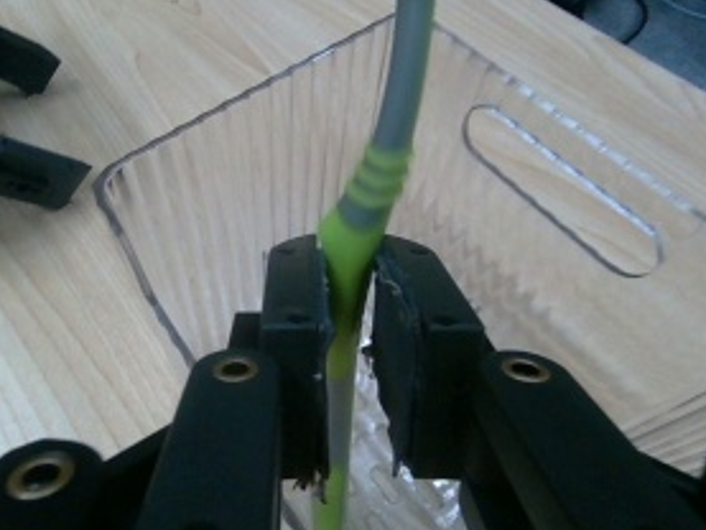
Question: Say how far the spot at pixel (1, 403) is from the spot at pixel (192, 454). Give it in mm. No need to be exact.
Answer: approx. 168 millimeters

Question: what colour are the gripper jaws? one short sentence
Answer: The gripper jaws are black.

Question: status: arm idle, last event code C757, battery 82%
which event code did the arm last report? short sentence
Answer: The last event code was C757.

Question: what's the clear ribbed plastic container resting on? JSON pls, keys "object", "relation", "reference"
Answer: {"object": "clear ribbed plastic container", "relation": "on", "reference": "light wood-grain surface"}

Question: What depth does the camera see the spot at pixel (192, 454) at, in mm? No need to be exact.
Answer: approx. 55 millimeters

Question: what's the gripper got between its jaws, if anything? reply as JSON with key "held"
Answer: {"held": "long thin green-and-grey handle"}

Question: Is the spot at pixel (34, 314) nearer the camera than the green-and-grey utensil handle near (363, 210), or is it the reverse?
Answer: the green-and-grey utensil handle near (363, 210)

